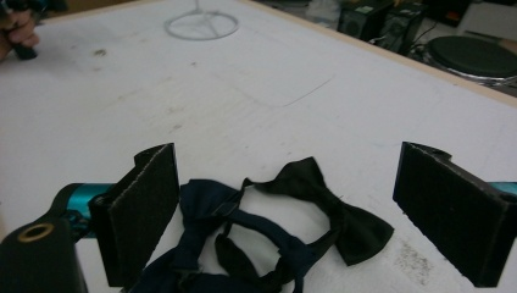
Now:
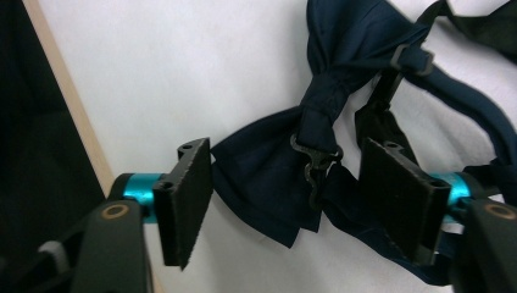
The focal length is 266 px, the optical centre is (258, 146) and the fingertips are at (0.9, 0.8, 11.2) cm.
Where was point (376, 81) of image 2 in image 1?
[225, 224]
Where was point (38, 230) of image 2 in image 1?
out of view
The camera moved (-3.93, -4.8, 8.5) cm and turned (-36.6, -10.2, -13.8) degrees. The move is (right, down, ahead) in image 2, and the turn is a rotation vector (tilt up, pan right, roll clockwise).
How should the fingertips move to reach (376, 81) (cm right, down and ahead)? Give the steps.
In image 1: (225, 224)
Lens distortion: small
With the camera's turn undone = (225, 224) rotated by (36.6, 10.2, 13.8) degrees = (277, 45)
Shift in x = 277 − 376 = -99 px
Pixels from centre = 277 − 258 = 19 px
Depth = (focal length × move right − pixels from centre × move ahead) ÷ shift = (266 × (-3.93) − 19 × 8.5) ÷ (-99) = (-1045.38 − 161.5) ÷ (-99) = -1206.88 ÷ (-99) = 12.2 cm
Right of the camera = (x − centre x) × depth ÷ focal length = (376 − 258) × 12.2 ÷ 266 = 5.4 cm
Down from the camera = (y − centre y) × depth ÷ focal length = (81 − 146) × 12.2 ÷ 266 = -3.0 cm
From the fingertips = (right, down, depth) − fingertips = (5.4, -3.0, 12.2) − (0.9, 0.8, 11.2) = (4.5, -3.8, 1.0) cm
If I closed now, would that point be between the fingertips? no
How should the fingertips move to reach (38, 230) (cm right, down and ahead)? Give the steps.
In image 1: out of view, so can't triangulate
Estimated depth ≈ 21.2 cm
Right of the camera ≈ -17.8 cm
Down from the camera ≈ 6.7 cm
From the fingertips = (right, down, depth) − fingertips = (-17.8, 6.7, 21.2) − (0.9, 0.8, 11.2) = (-18.7, 5.9, 10.0) cm
If I closed now, would that point be between the fingertips? no
